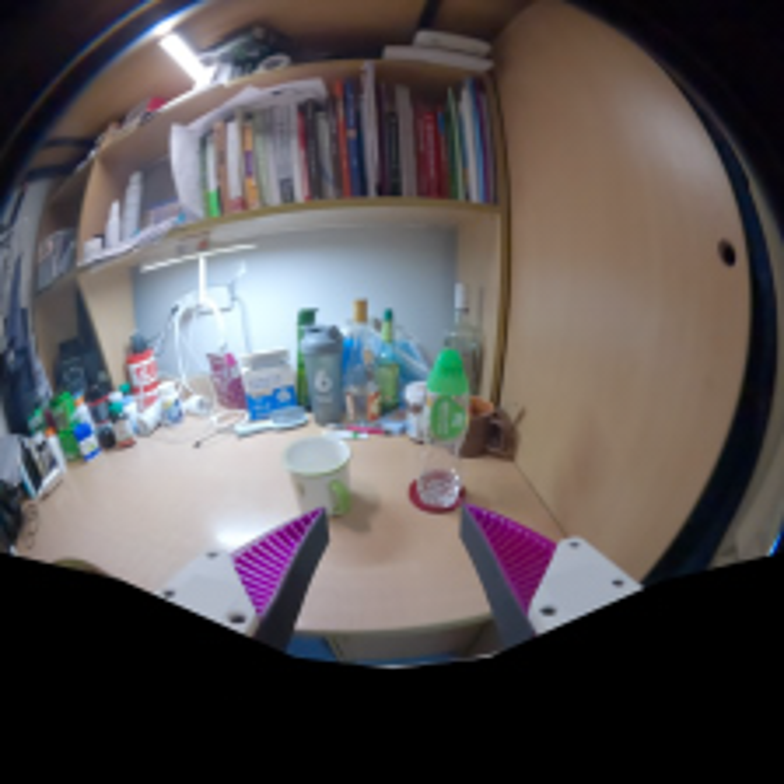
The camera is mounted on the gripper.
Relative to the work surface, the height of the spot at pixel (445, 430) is 15 cm.
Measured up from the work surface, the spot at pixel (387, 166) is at 53 cm.
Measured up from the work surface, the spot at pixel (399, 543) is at 0 cm.
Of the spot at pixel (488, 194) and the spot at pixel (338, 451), the spot at pixel (338, 451) is lower.
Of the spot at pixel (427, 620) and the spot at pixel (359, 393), the spot at pixel (359, 393) is higher.
